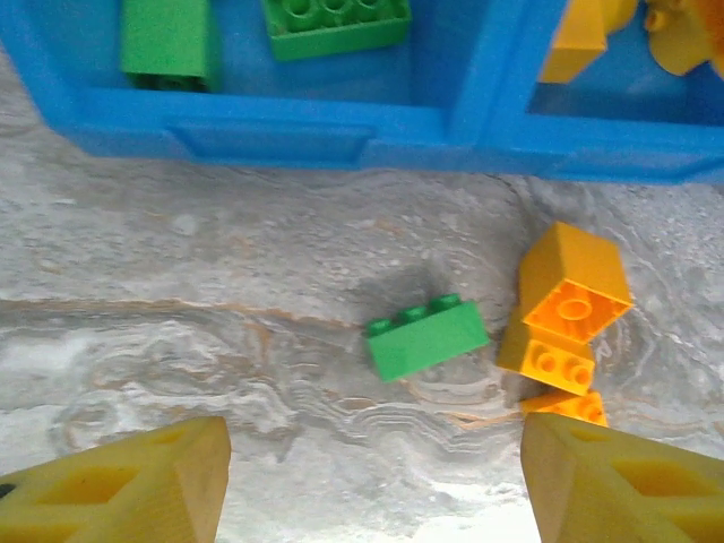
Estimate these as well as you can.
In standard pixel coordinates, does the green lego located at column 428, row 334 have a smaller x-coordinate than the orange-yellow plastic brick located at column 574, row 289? yes
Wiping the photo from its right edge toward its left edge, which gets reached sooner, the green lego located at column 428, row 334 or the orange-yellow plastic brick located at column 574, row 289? the orange-yellow plastic brick
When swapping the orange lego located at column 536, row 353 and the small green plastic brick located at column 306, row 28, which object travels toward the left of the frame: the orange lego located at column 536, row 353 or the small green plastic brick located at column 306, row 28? the orange lego
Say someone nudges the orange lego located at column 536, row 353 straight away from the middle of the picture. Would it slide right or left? right
